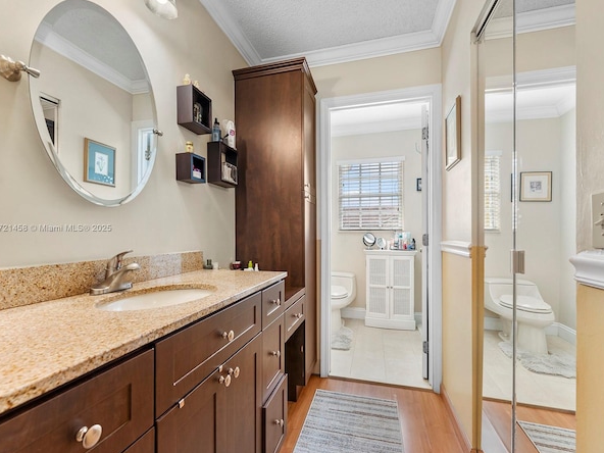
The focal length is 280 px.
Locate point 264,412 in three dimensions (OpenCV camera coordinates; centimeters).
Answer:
(-15, 77, 115)

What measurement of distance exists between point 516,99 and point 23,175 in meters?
1.70

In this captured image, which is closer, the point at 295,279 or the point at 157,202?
the point at 157,202

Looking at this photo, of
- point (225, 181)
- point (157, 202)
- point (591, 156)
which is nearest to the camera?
point (591, 156)

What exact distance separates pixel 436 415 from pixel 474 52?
6.83 feet

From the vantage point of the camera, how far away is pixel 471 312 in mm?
1359

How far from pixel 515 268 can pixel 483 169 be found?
50cm

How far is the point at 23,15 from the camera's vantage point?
33.6 inches

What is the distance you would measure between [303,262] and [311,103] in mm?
1208

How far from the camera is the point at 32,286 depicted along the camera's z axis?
0.84 m

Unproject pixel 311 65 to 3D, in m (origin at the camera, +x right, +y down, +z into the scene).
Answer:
(0.08, -1.32, 2.31)

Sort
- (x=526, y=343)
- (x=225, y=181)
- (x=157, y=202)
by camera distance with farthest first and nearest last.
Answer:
(x=225, y=181) → (x=157, y=202) → (x=526, y=343)

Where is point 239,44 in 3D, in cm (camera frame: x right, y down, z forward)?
(-46, -134, 208)

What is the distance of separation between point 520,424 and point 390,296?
222cm

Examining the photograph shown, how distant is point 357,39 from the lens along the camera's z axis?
6.92 ft

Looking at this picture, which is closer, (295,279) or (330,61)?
(295,279)

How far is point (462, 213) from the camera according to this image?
150 cm

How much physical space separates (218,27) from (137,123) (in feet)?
3.57

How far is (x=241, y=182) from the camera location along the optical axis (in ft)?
6.49

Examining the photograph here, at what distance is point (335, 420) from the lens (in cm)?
168

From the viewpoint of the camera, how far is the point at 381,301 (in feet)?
10.8

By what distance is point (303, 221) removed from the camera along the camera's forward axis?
1866mm

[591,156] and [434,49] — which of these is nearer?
[591,156]
